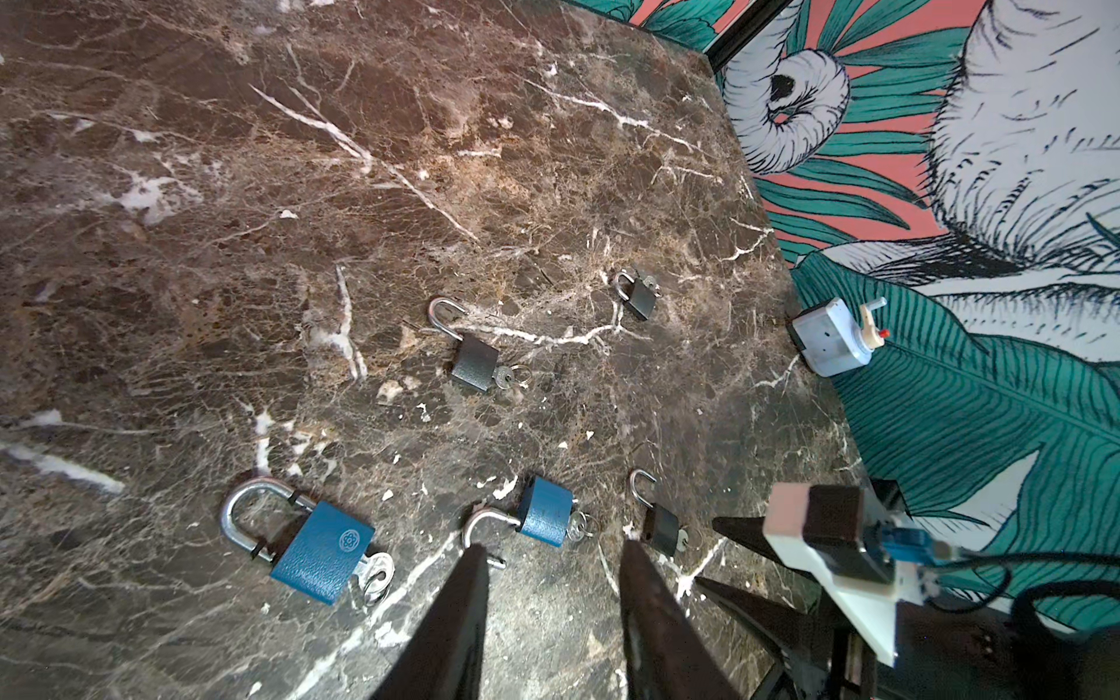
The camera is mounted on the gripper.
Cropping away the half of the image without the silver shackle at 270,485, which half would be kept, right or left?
left
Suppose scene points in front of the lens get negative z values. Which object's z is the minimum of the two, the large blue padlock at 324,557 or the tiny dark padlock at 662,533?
the tiny dark padlock
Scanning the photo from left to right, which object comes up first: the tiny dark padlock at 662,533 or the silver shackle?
the silver shackle
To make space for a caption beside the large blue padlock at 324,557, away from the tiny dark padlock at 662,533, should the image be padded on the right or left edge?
left
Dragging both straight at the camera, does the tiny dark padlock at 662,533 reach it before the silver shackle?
no
